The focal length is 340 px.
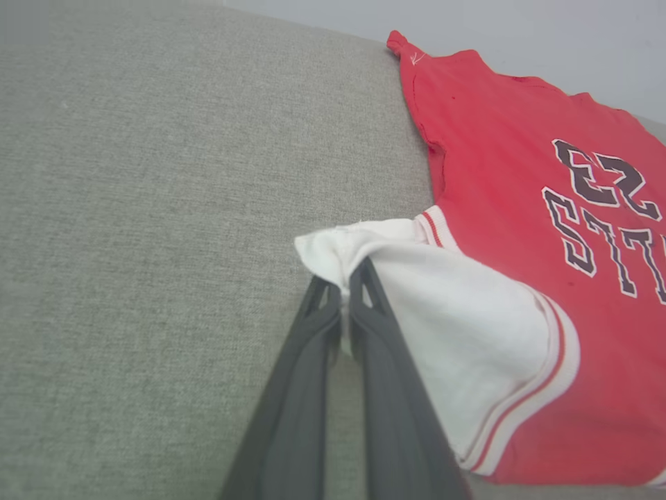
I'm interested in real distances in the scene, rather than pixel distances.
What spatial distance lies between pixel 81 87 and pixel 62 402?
0.196 meters

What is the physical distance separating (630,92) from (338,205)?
0.762 meters

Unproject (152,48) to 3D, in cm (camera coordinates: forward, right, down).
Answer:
(26.6, -14.2, -15.9)

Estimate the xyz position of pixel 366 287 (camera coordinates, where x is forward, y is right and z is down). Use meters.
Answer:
(0.092, 0.009, 0.010)

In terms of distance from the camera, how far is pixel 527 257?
7.82 inches

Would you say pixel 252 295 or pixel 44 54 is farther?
pixel 44 54

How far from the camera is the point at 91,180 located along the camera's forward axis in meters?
0.179

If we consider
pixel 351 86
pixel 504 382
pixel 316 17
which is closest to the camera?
pixel 504 382

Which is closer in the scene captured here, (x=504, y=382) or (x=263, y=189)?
(x=504, y=382)

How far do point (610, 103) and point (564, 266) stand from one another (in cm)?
66.2

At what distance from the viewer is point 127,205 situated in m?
0.175

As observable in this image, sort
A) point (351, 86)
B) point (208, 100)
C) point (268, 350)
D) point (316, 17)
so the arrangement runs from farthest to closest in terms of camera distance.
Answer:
point (316, 17) → point (351, 86) → point (208, 100) → point (268, 350)

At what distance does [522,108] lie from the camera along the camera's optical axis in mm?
318

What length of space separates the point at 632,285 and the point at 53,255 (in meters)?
0.326

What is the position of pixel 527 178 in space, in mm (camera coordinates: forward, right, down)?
(245, 147, -54)

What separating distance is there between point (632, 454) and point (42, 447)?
0.245 m

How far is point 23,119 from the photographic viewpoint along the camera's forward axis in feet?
0.644

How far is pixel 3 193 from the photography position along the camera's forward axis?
167 mm

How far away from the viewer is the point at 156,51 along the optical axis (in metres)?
0.262

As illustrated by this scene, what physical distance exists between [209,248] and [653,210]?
0.345 meters

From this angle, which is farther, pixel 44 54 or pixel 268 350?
pixel 44 54

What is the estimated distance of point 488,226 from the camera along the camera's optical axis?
0.205 meters

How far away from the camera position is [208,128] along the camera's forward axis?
0.216m
